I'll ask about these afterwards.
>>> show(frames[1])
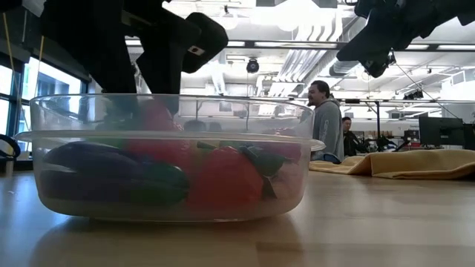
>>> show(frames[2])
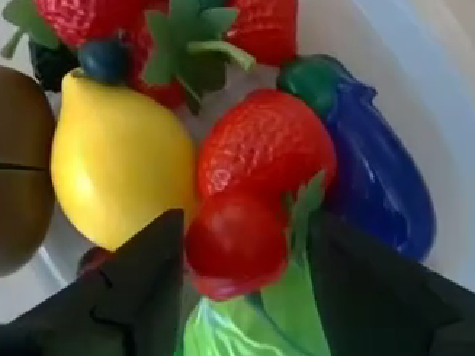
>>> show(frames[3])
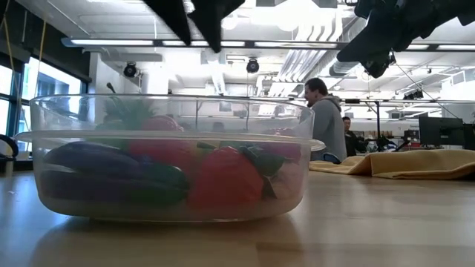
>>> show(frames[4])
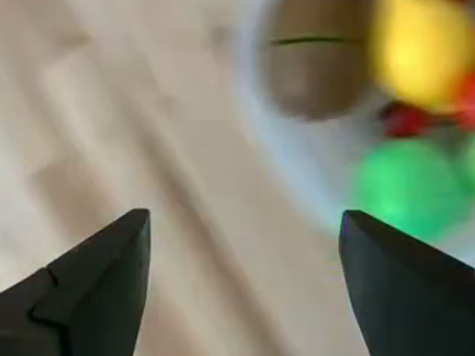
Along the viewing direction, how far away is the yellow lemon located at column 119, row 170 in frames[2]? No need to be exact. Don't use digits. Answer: five inches
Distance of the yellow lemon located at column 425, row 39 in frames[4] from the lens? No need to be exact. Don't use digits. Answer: eight inches
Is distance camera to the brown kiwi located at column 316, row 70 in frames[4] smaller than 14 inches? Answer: yes
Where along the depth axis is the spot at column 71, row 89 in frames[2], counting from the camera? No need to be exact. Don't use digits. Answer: five inches
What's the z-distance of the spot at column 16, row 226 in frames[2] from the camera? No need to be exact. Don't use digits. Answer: five inches
